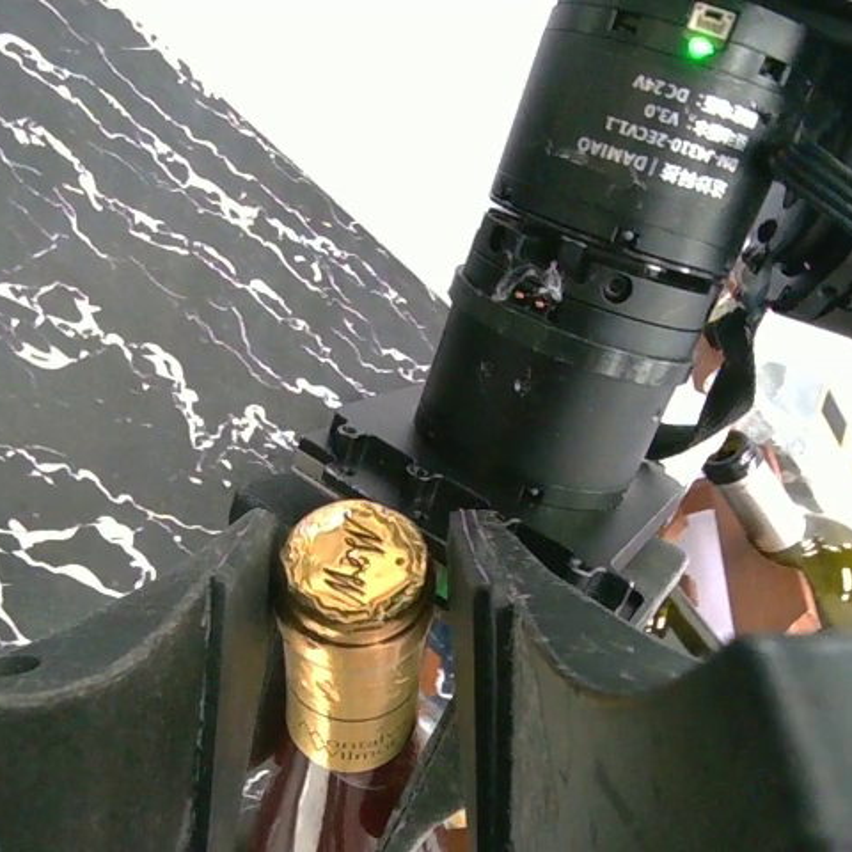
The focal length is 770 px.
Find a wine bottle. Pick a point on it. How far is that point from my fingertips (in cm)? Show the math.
Where the fingertips would meet: pixel (363, 525), depth: about 14.9 cm
Wine bottle: pixel (354, 590), depth: about 13.3 cm
Ahead = object depth - fingertip depth = 13.3 - 14.9 = -1.6 cm
Right of the fingertips: about -0.1 cm
Down from the fingertips: about 0.9 cm
Total distance = sqrt(ahead^2 + right^2 + down^2) = sqrt((-1.6)^2 + (-0.1)^2 + 0.9^2) = 1.8 cm
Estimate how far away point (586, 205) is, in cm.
14.9
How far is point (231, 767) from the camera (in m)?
0.10
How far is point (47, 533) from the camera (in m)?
0.33
